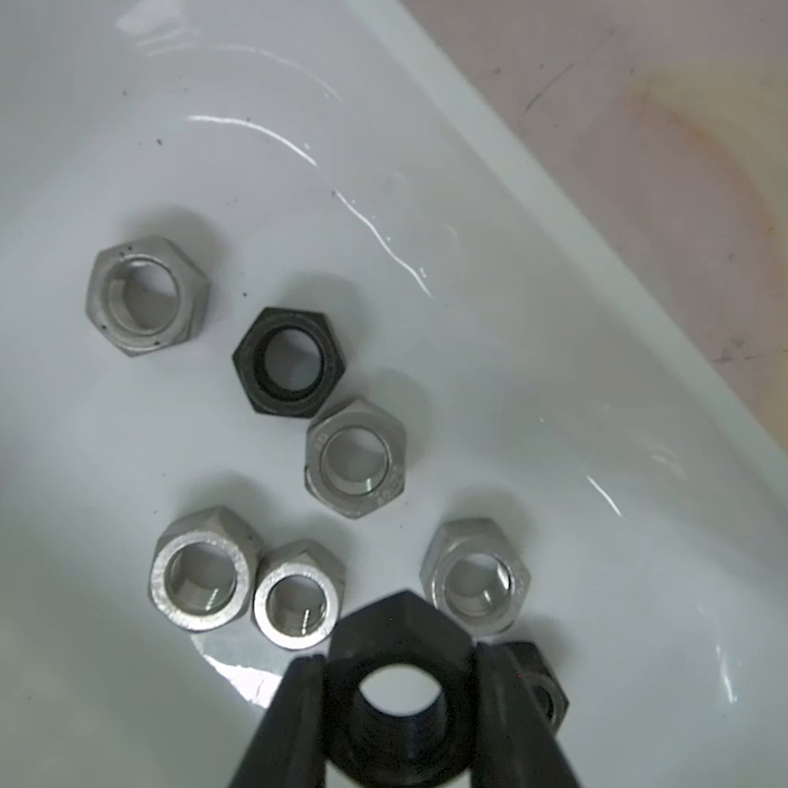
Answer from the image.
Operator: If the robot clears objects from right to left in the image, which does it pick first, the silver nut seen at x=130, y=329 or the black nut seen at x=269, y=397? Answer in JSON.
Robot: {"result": "the black nut"}
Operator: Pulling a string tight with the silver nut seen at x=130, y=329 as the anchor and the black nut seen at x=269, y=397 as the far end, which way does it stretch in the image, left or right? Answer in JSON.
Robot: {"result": "right"}
